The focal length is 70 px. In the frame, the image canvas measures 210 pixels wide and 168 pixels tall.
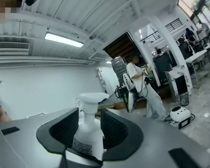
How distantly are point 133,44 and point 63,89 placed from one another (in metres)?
3.68

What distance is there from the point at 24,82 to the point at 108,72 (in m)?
5.00

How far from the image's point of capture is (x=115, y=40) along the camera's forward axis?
2.84 metres

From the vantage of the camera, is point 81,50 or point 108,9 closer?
point 108,9

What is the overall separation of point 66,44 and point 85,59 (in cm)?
132.9

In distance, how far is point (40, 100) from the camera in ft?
5.20

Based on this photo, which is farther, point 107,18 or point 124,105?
point 124,105

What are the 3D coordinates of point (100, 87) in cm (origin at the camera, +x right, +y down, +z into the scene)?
(-24.7, 22.9, 427.9)

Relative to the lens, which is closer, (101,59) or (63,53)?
(63,53)

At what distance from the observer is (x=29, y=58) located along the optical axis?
1198mm

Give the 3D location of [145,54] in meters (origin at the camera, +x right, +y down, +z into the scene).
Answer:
(1.436, -0.951, 2.219)

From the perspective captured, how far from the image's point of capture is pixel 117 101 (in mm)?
3026

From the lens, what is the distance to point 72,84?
2728 millimetres

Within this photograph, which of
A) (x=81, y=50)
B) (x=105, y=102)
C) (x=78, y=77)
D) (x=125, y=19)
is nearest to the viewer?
(x=125, y=19)

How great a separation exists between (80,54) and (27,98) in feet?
8.90

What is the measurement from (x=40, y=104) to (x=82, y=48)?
2.63 metres

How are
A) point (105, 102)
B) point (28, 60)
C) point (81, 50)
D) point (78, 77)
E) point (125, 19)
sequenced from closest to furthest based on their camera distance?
1. point (28, 60)
2. point (125, 19)
3. point (81, 50)
4. point (78, 77)
5. point (105, 102)

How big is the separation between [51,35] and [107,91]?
4.06 m

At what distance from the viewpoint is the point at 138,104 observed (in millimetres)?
2464

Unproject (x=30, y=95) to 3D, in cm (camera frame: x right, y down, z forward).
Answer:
(-212.4, 43.1, 137.7)

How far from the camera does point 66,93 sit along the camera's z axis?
7.859 ft

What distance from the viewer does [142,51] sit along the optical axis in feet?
7.39

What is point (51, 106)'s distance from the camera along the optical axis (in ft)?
6.05
